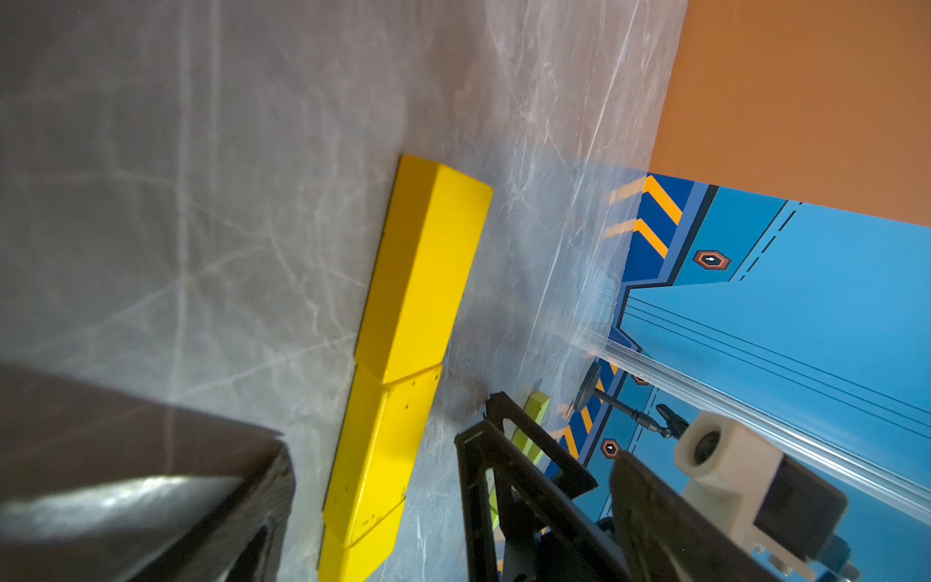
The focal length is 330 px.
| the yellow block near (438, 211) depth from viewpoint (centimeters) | 8.7 |
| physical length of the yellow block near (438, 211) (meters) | 0.059 |
